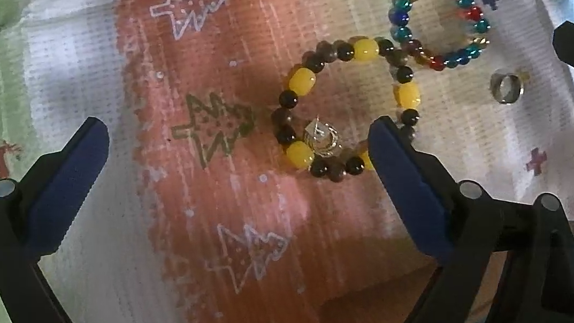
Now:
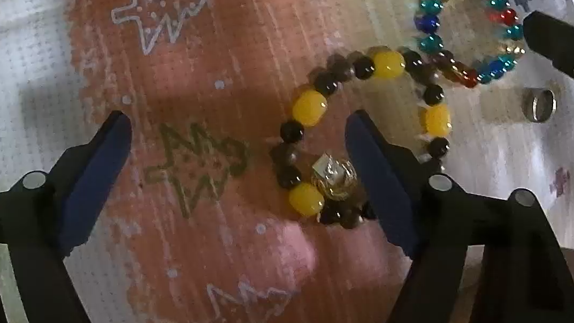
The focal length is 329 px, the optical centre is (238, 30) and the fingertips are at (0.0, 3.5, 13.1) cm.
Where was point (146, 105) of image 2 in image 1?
[176, 78]
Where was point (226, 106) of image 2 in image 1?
[238, 79]
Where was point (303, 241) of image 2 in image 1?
[297, 191]
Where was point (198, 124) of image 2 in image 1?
[216, 93]
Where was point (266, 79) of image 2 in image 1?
[268, 59]
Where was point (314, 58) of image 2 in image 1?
[306, 44]
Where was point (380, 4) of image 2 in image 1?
[360, 3]
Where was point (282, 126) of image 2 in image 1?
[280, 95]
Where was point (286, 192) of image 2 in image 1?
[283, 148]
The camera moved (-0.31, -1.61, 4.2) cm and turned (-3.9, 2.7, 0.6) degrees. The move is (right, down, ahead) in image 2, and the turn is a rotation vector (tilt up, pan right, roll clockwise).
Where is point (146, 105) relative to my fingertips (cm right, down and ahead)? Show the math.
Same point in image 1: (176, 78)
Lens distortion: small
Corrected for the turn = (176, 78) rotated by (3.9, -2.7, -0.6) degrees = (161, 56)
Disparity in y = 56 - 105 = -49 px
Pixels from centre = 56 - 30 = 26 px
Depth = (focal length · move down - pixels from centre · move ahead) / disparity = (329 · (-1.61) - 26 · 4.2) / (-49) = (-529.69 - 109.2) / (-49) = -638.89 / (-49) = 13.0 cm
Right of the camera ≈ -3.8 cm
Down from the camera ≈ 3.1 cm
From the fingertips = (right, down, depth) - fingertips = (-3.8, 3.1, 13.0) - (0.0, 3.5, 13.1) = (-3.8, -0.4, -0.1) cm
Would closing now pinch that exact spot? maybe
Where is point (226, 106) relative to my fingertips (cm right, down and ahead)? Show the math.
Same point in image 1: (238, 79)
Lens distortion: small
Corrected for the turn = (238, 79) rotated by (3.9, -2.7, -0.6) degrees = (223, 56)
Disparity in y = 56 - 106 = -50 px
Pixels from centre = 56 - 30 = 26 px
Depth = (focal length · move down - pixels from centre · move ahead) / disparity = (329 · (-1.61) - 26 · 4.2) / (-50) = (-529.69 - 109.2) / (-50) = -638.89 / (-50) = 12.8 cm
Right of the camera = (x - centre x) · depth / focal length = (226 - 238) · 12.8 / 329 = -0.5 cm
Down from the camera = (y - centre y) · depth / focal length = (106 - 30) · 12.8 / 329 = 3.0 cm
From the fingertips = (right, down, depth) - fingertips = (-0.5, 3.0, 12.8) - (0.0, 3.5, 13.1) = (-0.5, -0.5, -0.3) cm
Would closing now pinch that exact spot? yes
